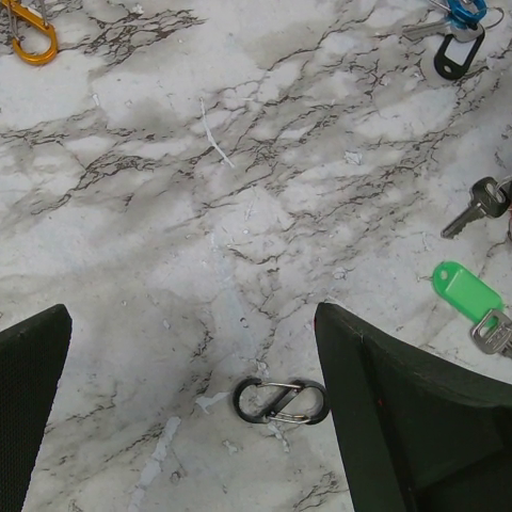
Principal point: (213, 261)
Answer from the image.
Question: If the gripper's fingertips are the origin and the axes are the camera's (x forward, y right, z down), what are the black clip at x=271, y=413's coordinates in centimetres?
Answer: (6.2, 3.7, 5.8)

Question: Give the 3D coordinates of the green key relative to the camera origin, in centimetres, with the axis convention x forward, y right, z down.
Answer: (24.0, 14.3, 1.5)

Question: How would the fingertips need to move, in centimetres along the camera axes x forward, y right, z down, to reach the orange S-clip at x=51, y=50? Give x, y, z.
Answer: (6.7, -7.7, -12.8)

